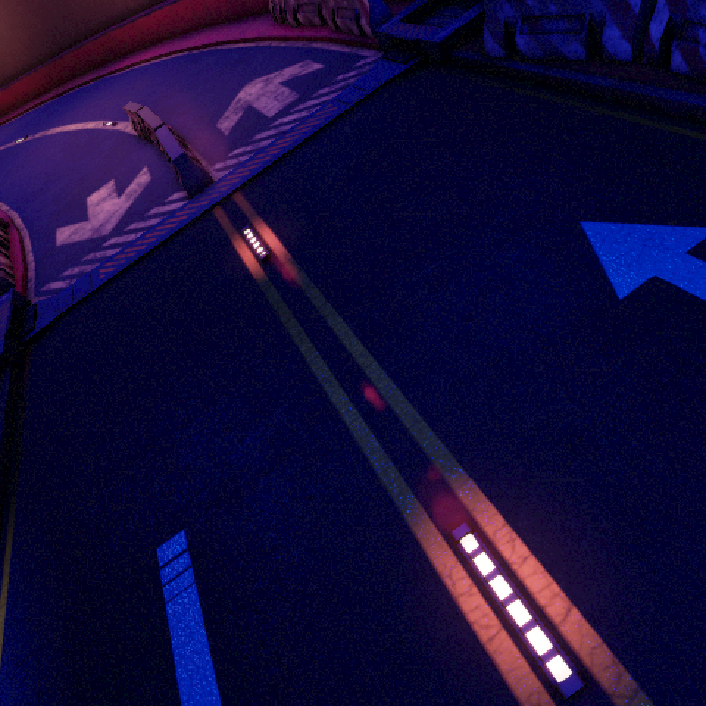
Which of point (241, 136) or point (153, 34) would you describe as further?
point (153, 34)

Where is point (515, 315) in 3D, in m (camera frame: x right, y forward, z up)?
(1.65, 4.87, 0.39)

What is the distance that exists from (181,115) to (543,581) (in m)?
15.3

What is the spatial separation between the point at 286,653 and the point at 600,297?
4217mm

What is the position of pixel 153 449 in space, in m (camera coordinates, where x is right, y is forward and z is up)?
(-2.51, 5.83, -1.20)

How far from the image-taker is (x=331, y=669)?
3.64m

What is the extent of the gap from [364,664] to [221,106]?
44.8 feet

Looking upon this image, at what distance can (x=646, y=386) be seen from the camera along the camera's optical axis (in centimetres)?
396

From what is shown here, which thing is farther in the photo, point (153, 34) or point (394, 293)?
point (153, 34)

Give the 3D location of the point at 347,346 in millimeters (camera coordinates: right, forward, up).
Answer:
(-74, 5548, 87)

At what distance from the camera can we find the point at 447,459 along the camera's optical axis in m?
4.25

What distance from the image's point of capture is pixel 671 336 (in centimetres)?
412

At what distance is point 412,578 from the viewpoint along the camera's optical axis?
12.4 feet

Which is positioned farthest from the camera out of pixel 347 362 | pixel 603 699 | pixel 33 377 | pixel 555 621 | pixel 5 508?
pixel 33 377

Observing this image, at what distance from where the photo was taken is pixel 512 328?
479 centimetres

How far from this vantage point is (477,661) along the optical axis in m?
3.33

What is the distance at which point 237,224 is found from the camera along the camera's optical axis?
842 centimetres

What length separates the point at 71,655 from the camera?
15.1 ft

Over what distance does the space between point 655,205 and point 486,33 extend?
4.60m

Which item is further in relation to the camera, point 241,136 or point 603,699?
point 241,136

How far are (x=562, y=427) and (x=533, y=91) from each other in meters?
5.59

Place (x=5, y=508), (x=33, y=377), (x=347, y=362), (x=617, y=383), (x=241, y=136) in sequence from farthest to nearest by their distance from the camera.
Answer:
(x=241, y=136)
(x=33, y=377)
(x=5, y=508)
(x=347, y=362)
(x=617, y=383)

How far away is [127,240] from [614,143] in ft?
30.1
